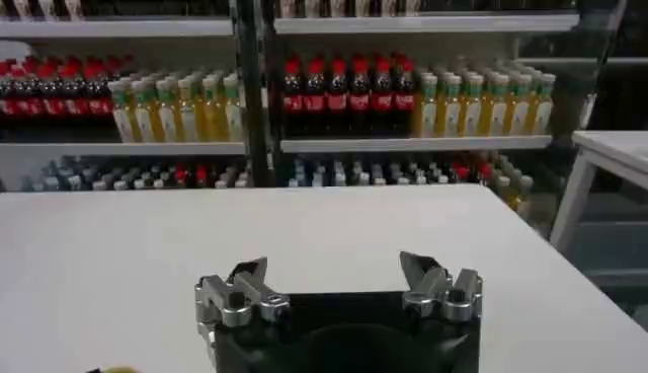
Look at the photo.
distance the surface at (74, 306) and the surface at (443, 87)
Measure in cm. Return JSON.

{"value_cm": 105.3}

How far away does the surface at (74, 306) sit from the point where this was shot? Measure in cm. Return JSON.

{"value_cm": 35.7}

camera to the surface at (293, 53) distance pls
Measure in cm. Return JSON.

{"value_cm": 124.7}

What distance separates the surface at (124, 108) from the camera? Measure in cm. Return JSON.

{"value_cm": 106.9}

Check if the surface at (349, 238) is closer to camera than the surface at (443, 87). Return JSON.

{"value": true}

Quick check: how far is the surface at (349, 238) from the surface at (293, 53)? Measure in cm. Return JSON.

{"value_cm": 98.2}

